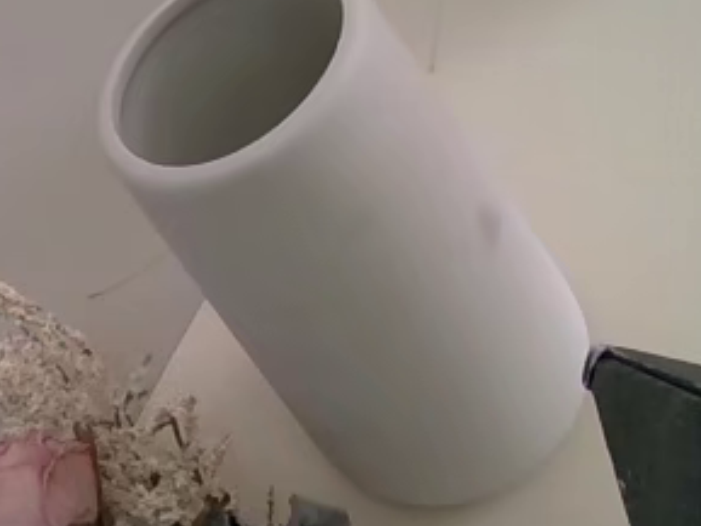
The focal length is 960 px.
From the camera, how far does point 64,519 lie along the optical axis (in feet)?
0.683

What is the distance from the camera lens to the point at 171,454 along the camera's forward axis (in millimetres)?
228

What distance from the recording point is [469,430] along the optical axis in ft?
0.821

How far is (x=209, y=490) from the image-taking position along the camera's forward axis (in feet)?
0.771

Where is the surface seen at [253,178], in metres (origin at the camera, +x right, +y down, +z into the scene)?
(-0.019, -0.016, 0.182)

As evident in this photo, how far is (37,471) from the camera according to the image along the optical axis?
211 millimetres

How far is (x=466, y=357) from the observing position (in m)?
0.236

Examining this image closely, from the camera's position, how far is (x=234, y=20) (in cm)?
21.2

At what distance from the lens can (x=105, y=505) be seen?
0.700 feet

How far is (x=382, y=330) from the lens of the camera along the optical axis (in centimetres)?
22.2
